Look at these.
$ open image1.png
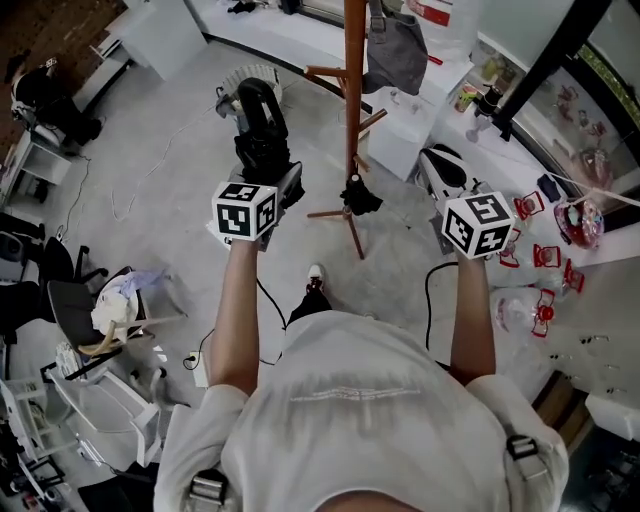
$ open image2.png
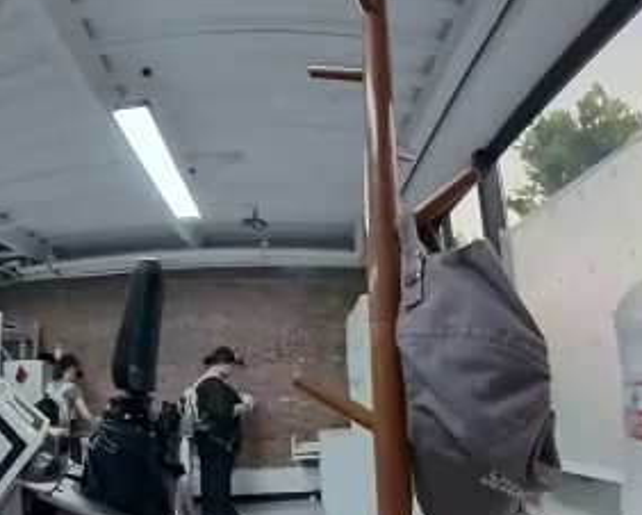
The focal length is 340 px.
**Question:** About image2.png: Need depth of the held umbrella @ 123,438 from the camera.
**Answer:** around 24.2 centimetres

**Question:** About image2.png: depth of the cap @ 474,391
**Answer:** around 18.7 centimetres

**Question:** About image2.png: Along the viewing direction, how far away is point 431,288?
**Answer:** around 25.0 centimetres

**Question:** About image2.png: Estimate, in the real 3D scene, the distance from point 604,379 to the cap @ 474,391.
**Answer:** around 128.4 centimetres

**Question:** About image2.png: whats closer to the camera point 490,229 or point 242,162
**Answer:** point 490,229

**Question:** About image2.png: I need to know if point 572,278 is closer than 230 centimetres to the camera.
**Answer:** yes

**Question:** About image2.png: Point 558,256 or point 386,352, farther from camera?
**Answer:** point 558,256

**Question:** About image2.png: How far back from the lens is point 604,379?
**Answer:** around 97.2 centimetres

